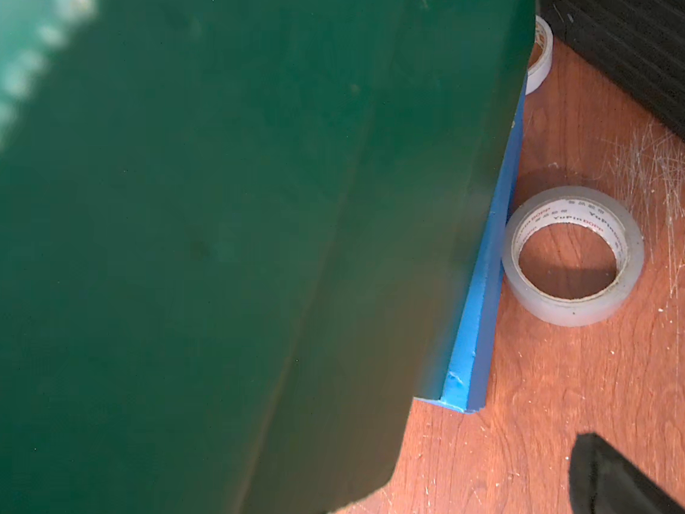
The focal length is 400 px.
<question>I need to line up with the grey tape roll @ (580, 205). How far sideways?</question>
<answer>right: 16.0 cm</answer>
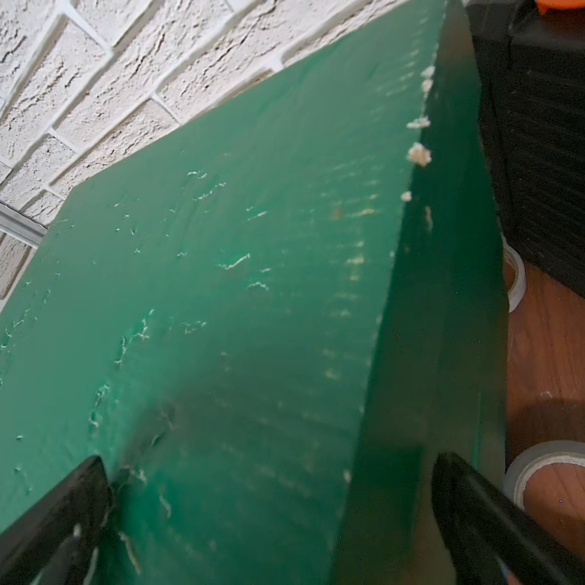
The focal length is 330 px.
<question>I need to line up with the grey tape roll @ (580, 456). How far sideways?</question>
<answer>right: 23.5 cm</answer>
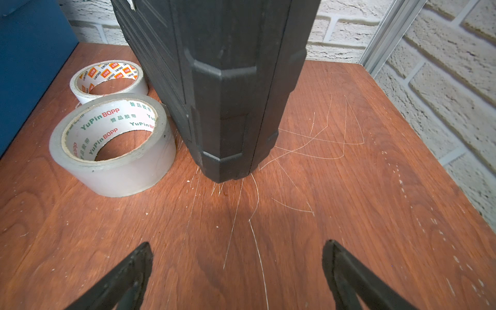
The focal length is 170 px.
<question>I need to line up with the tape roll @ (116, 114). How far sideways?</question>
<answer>left: 14.0 cm</answer>
